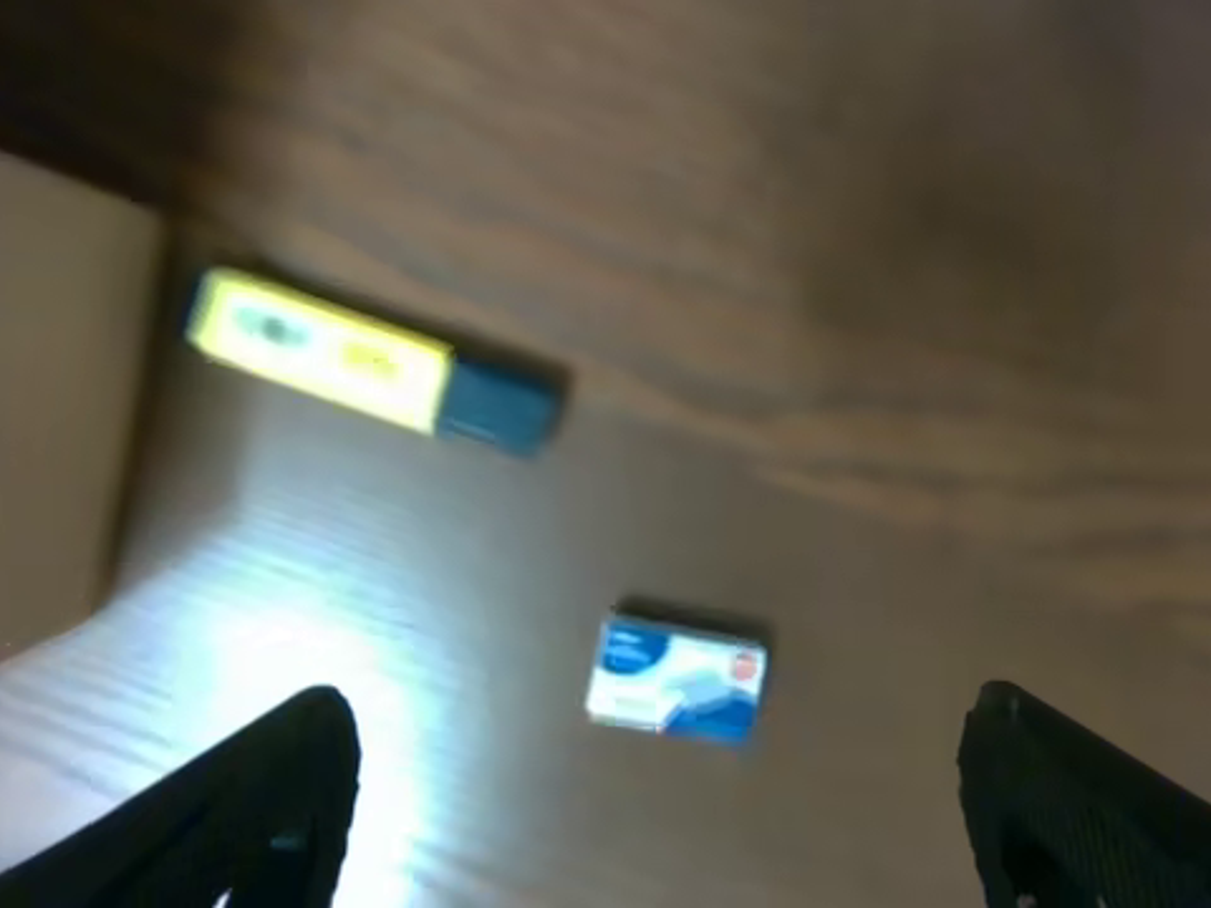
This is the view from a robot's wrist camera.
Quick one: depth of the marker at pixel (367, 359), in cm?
about 24.4 cm
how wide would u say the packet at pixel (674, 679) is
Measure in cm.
about 3.5 cm
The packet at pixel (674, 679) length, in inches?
about 2.1 in
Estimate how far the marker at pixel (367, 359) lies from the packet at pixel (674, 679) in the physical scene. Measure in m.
about 0.136 m
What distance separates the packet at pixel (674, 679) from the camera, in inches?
about 10.1 in
